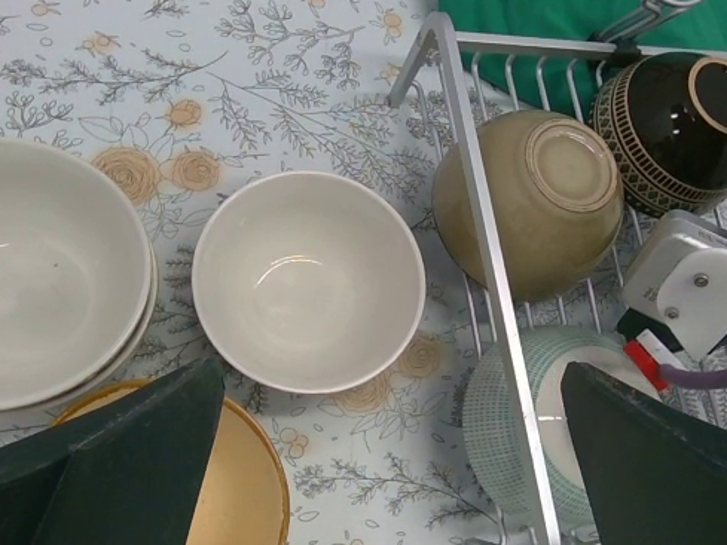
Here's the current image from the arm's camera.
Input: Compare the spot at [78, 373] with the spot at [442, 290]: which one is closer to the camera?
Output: The spot at [78, 373]
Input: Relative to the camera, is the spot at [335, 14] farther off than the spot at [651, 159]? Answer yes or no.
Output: Yes
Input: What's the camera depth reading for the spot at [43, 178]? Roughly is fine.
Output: 275 mm
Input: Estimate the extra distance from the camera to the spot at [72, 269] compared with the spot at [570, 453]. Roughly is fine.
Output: 45 mm
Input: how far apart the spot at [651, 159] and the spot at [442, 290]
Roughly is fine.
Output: 148 mm
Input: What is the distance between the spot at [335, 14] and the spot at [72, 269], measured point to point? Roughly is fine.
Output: 250 mm
